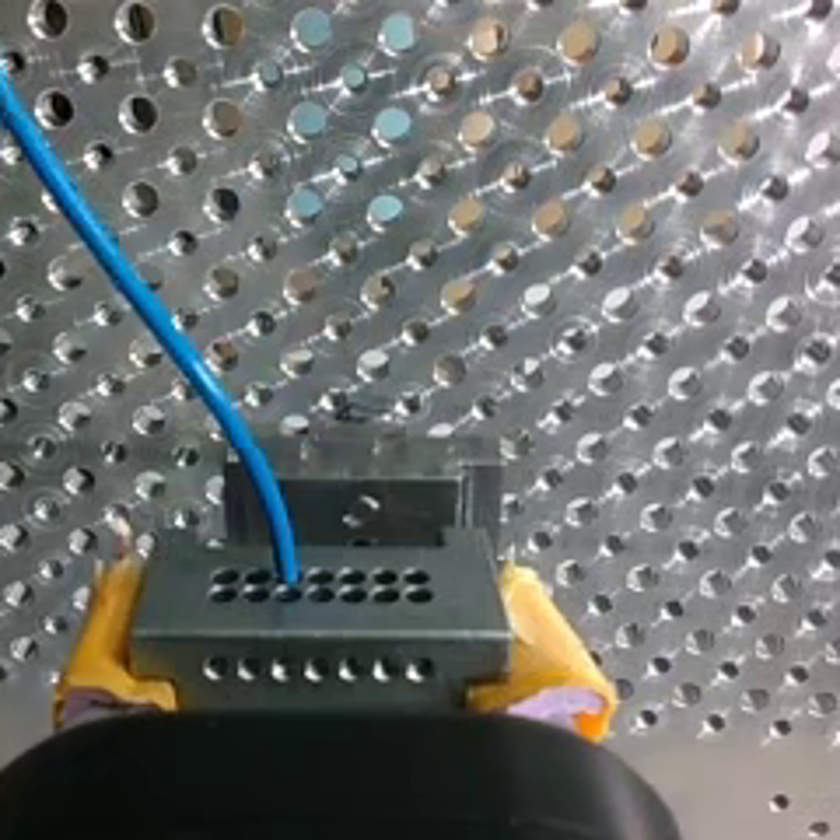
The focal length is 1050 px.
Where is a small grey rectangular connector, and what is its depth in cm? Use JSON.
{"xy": [376, 638], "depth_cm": 11.4}
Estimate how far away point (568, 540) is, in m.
0.298
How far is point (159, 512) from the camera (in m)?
0.302
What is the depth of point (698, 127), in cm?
24.7
